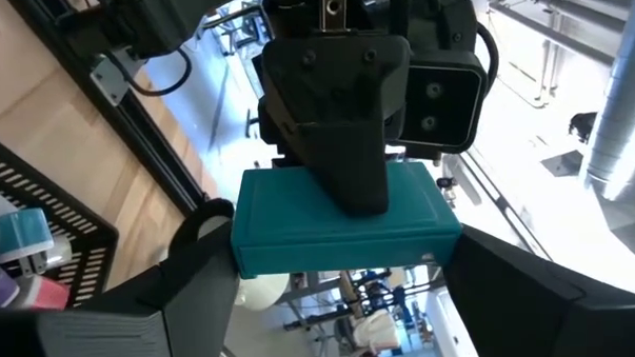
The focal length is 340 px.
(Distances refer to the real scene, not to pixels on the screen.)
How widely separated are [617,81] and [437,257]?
2280 mm

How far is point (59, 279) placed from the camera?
12.14 inches

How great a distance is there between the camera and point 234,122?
3751 mm

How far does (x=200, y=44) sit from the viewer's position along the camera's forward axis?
3355 mm

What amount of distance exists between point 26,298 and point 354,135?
0.980ft

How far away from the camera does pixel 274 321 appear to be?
3232 millimetres

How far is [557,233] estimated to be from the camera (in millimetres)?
2852

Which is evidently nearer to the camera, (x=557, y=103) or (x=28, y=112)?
(x=28, y=112)

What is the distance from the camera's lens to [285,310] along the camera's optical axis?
3632 millimetres

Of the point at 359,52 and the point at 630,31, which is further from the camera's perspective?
the point at 630,31

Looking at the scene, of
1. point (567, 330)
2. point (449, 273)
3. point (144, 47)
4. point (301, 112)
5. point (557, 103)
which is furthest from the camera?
point (557, 103)

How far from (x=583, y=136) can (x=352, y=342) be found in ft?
10.227

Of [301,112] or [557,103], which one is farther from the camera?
[557,103]

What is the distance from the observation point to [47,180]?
0.287m

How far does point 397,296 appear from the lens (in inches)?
144.61

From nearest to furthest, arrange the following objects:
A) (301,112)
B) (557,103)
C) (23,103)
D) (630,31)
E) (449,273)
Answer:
(449,273)
(301,112)
(23,103)
(630,31)
(557,103)

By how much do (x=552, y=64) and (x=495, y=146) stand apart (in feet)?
3.792

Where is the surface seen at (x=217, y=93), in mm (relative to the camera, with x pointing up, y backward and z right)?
(862, -3467, -1012)

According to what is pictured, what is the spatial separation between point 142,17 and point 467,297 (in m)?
0.436

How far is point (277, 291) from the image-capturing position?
49.9 cm

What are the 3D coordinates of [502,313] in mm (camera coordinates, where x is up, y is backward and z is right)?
(-30, -75, 41)

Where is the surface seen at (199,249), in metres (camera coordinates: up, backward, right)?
(-0.017, -0.084, -0.029)

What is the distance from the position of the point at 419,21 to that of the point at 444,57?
0.126 feet
